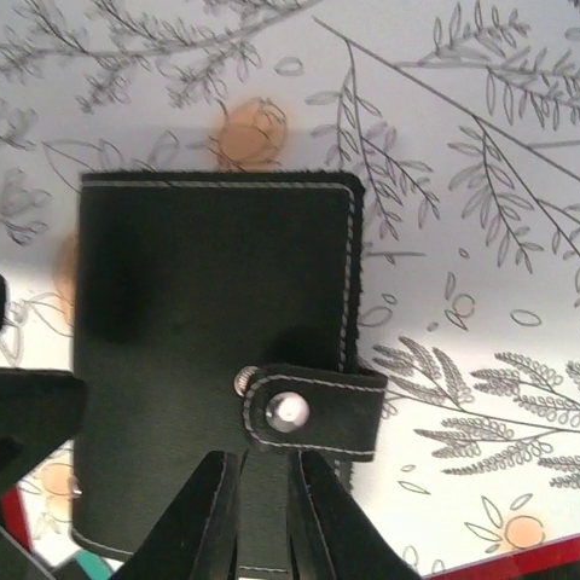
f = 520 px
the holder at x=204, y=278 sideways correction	left: 0.7 inches
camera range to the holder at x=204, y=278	5.1 inches
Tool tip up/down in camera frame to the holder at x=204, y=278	up
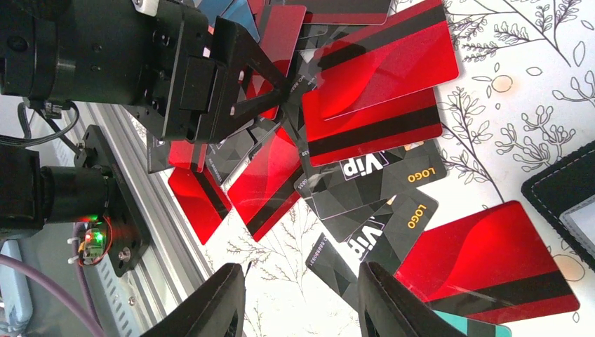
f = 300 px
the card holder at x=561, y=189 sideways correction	right: 4.6 inches
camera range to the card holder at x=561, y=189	5.3 inches
